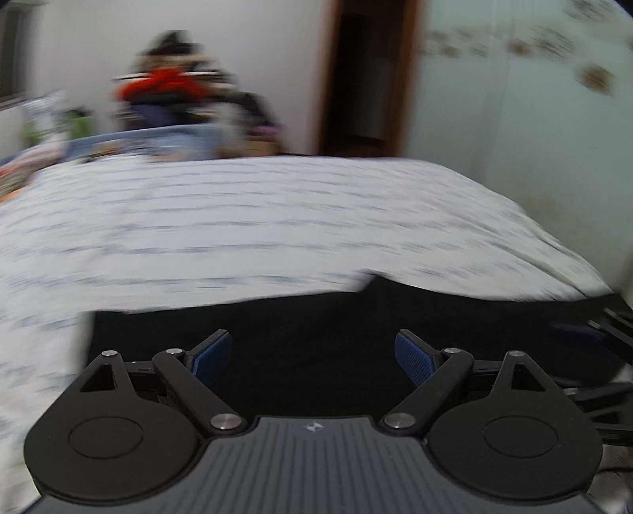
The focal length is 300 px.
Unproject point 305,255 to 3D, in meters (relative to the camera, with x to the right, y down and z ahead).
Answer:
(-0.015, -0.012, 0.372)

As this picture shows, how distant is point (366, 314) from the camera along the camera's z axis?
0.285 metres

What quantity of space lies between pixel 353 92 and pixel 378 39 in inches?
35.99

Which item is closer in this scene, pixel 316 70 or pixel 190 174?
pixel 190 174

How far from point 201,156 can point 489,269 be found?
1.144 metres

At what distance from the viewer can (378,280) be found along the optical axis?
1.089 feet

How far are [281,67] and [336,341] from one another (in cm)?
282.9

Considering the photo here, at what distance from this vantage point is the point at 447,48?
3.786ft

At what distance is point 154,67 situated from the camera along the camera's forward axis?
1.715 meters

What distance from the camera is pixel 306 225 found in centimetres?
44.2

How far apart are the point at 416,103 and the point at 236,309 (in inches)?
70.47

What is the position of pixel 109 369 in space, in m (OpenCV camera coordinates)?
(-0.070, 0.035, 0.077)

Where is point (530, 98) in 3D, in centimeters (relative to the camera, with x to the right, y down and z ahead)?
(75.1, -58.7, 72.1)

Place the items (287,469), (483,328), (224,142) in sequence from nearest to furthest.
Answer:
1. (287,469)
2. (483,328)
3. (224,142)

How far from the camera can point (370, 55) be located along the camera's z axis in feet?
10.717

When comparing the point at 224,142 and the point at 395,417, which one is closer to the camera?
the point at 395,417

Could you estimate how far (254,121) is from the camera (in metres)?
2.291

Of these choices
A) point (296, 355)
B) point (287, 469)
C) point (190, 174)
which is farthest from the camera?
point (190, 174)

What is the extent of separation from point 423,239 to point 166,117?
6.462 ft

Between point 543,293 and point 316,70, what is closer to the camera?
point 543,293

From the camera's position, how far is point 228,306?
0.269 metres

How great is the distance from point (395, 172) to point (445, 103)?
35.39 inches

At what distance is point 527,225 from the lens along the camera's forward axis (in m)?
0.535
